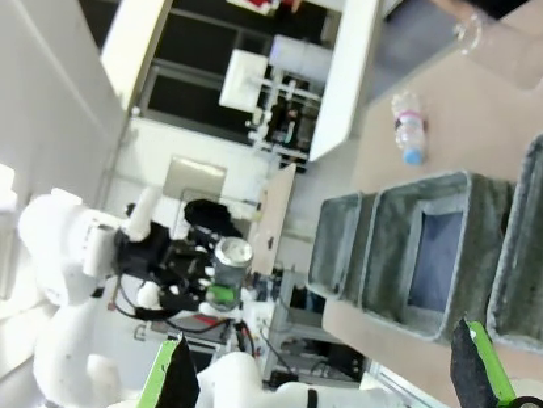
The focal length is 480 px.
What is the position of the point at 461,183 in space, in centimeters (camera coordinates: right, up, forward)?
(26.1, 3.0, 62.7)

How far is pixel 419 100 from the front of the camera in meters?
0.921

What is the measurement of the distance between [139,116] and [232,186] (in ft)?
4.771

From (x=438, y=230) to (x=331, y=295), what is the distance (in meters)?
0.293

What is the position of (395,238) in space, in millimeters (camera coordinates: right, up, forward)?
(214, -59, 813)

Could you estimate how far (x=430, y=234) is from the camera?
754mm

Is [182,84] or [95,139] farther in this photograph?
[182,84]

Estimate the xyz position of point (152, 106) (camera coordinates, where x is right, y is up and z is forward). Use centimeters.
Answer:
(-146.9, 119.3, 572.6)

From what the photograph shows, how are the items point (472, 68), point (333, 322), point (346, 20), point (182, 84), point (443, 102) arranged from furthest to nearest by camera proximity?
point (182, 84), point (346, 20), point (333, 322), point (443, 102), point (472, 68)

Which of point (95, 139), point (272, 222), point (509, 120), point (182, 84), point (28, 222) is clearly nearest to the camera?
point (509, 120)

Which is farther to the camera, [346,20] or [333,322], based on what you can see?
[346,20]

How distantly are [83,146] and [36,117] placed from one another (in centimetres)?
128.0

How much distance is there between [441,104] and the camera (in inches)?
32.81

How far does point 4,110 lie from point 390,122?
260.8 cm

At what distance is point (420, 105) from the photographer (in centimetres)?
91.9

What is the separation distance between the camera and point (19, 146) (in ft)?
9.973

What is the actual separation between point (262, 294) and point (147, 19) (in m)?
4.227

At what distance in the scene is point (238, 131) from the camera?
19.098 ft

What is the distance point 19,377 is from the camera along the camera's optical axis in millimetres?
3599

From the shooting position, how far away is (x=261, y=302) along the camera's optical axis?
2568 millimetres

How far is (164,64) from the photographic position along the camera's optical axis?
5.694 meters

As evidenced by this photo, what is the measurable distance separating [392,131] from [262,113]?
4.200 meters

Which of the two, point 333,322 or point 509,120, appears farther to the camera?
point 333,322
